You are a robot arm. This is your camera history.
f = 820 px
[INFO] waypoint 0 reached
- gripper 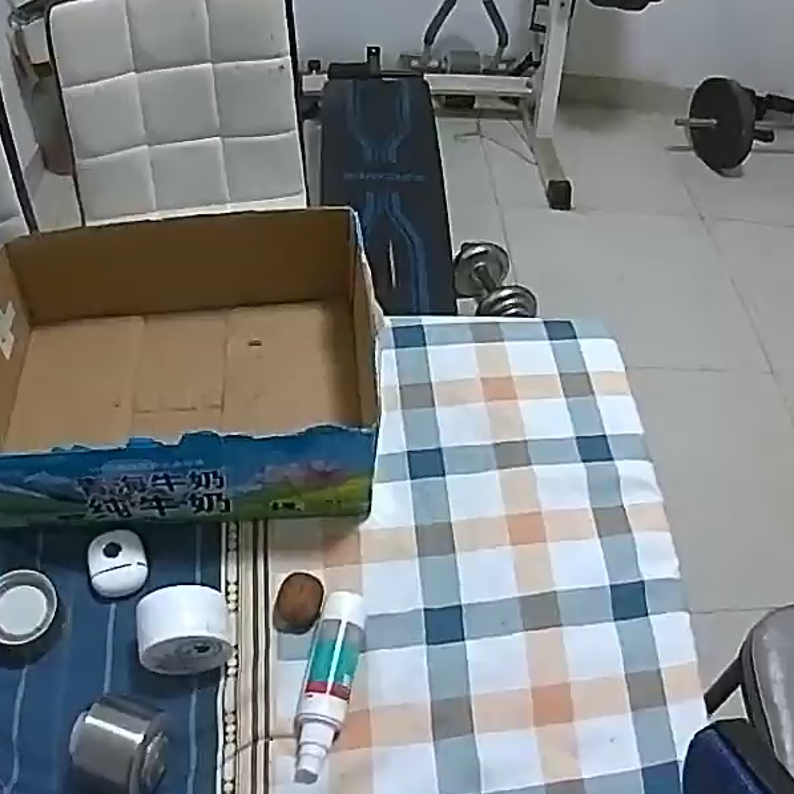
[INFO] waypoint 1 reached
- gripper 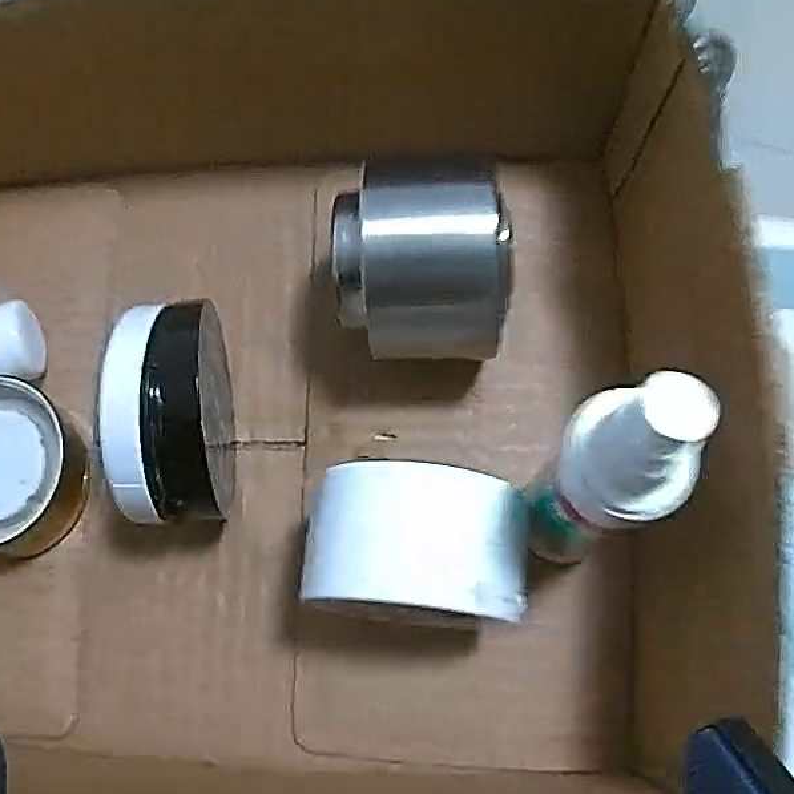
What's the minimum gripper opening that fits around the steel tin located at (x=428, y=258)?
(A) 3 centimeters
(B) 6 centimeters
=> (B)
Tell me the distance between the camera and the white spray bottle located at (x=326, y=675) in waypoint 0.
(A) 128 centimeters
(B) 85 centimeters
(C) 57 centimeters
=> (C)
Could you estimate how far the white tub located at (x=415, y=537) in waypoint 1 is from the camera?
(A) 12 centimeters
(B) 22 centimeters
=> (B)
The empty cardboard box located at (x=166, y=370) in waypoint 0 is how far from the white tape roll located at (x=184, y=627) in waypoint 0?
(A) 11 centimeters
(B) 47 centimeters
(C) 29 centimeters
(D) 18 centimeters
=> (C)
